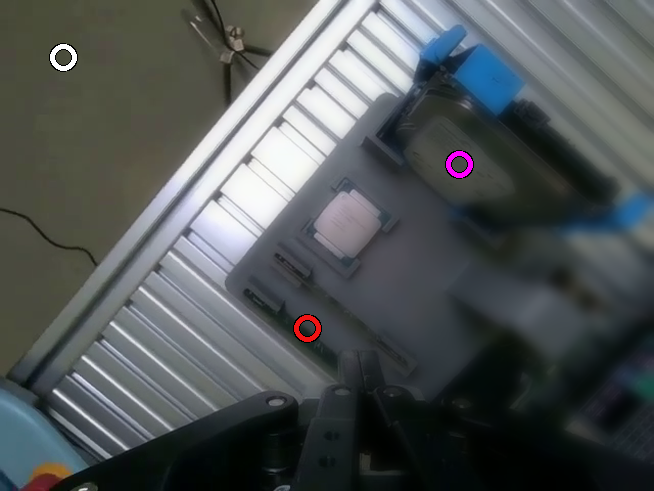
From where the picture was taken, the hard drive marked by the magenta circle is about 9 in away.
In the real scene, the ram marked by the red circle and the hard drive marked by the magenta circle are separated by 7 in, point to point.
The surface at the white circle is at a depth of 46 in.
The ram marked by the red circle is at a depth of 13 in.
